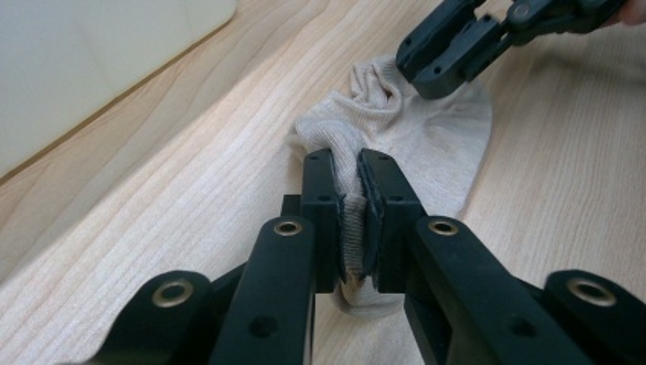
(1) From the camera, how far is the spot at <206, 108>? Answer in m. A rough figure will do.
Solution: 0.18m
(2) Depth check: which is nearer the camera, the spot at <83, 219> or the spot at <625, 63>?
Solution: the spot at <83, 219>
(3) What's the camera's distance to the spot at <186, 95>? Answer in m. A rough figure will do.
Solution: 0.18m
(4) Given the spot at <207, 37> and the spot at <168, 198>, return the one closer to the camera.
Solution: the spot at <168, 198>
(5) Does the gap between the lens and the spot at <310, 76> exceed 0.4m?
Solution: no
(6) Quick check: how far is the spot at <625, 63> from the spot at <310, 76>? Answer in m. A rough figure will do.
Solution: 0.23m
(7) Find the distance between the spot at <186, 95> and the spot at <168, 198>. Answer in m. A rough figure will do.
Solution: 0.07m
